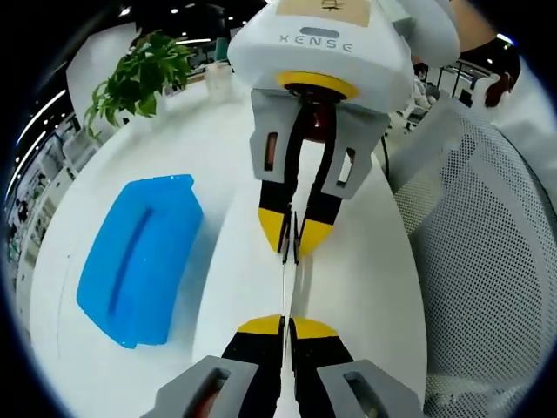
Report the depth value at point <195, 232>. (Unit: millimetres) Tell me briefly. Somewhere near 182 mm.
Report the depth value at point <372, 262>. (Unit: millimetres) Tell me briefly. Maybe 163 mm.
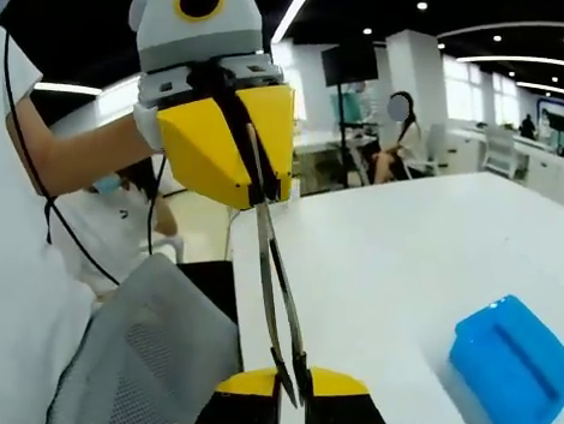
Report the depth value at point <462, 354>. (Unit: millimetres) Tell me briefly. Somewhere near 191 mm.
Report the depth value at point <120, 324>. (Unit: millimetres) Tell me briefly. Maybe 190 mm.
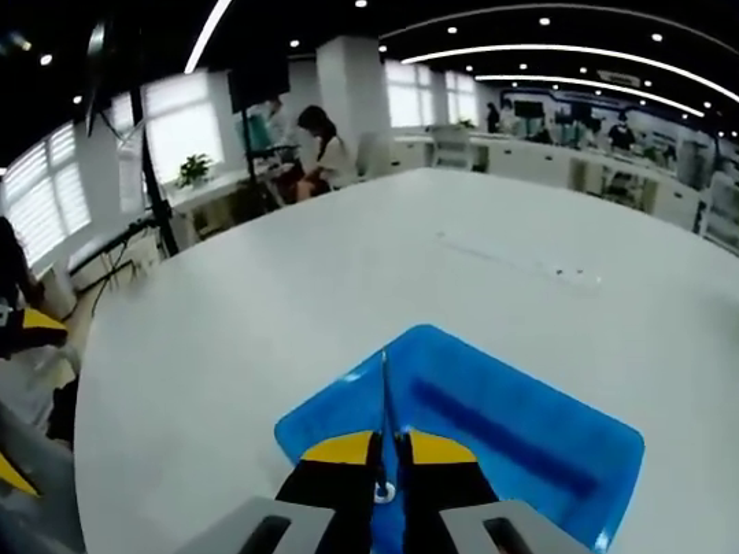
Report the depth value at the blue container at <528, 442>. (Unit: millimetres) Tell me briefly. Somewhere near 141 mm.
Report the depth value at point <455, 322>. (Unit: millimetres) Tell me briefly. Maybe 268 mm.
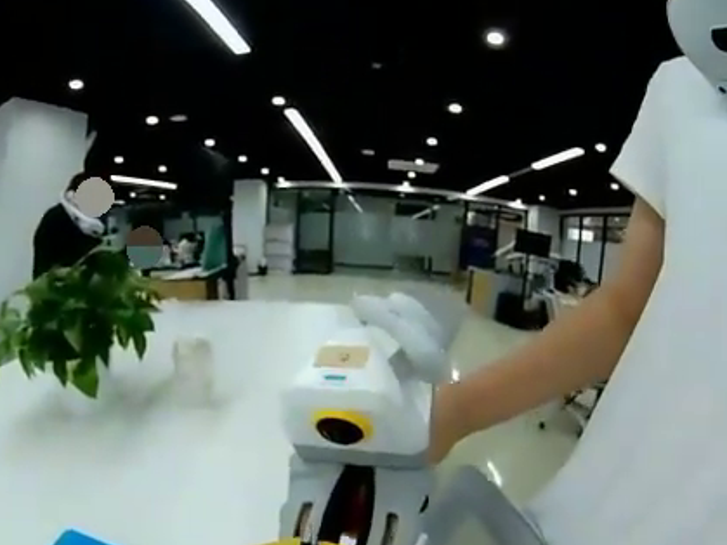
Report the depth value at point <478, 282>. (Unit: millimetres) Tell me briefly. Somewhere near 5401 mm.
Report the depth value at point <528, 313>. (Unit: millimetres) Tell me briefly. Maybe 4891 mm.
